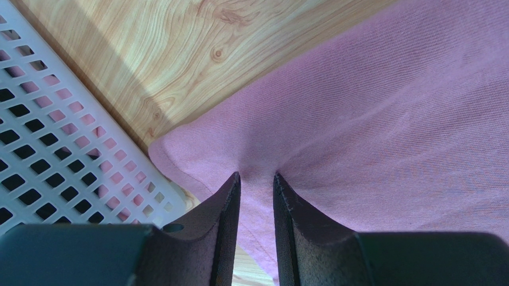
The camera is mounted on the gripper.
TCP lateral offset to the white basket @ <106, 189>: Left 0.10 m
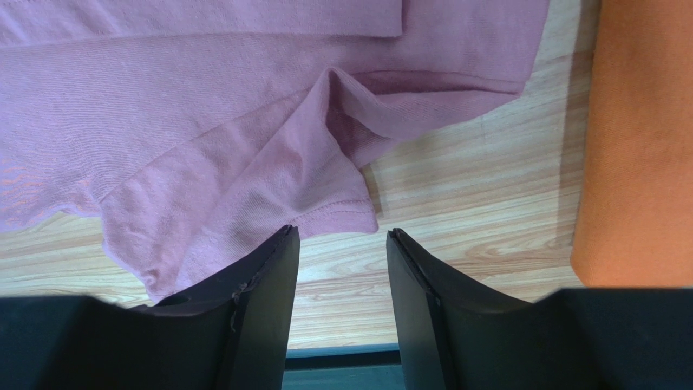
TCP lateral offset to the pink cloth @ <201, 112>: Left 0.06 m
